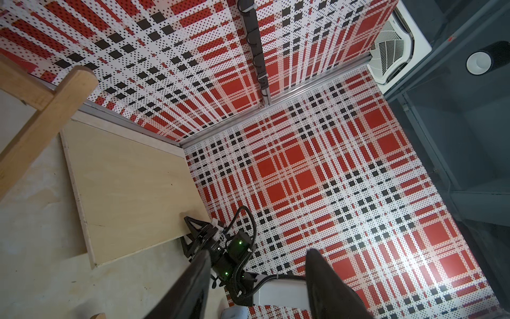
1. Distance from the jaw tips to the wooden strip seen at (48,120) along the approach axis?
Something like 0.104 metres.
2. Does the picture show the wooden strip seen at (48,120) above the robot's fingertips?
Yes.
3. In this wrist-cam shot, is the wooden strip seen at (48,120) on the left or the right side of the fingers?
Left, judging by the image.
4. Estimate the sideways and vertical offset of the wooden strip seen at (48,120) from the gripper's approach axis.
The gripper should go 0.198 metres left and 0.041 metres up.
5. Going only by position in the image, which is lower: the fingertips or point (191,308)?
In the image, point (191,308) appears lower than the fingertips.
